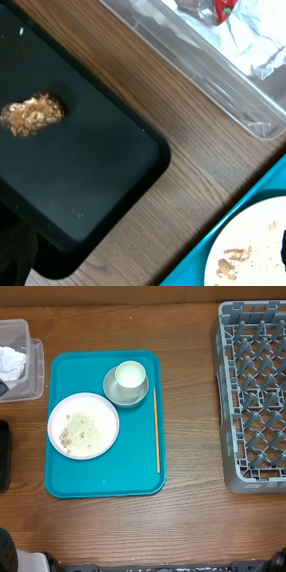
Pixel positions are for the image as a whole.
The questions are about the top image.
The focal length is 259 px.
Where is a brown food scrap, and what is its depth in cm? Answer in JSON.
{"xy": [31, 115], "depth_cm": 27.2}
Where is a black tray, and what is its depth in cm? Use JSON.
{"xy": [72, 175], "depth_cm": 29.7}
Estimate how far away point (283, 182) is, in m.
0.306
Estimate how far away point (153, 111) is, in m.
0.299
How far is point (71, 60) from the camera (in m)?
0.291
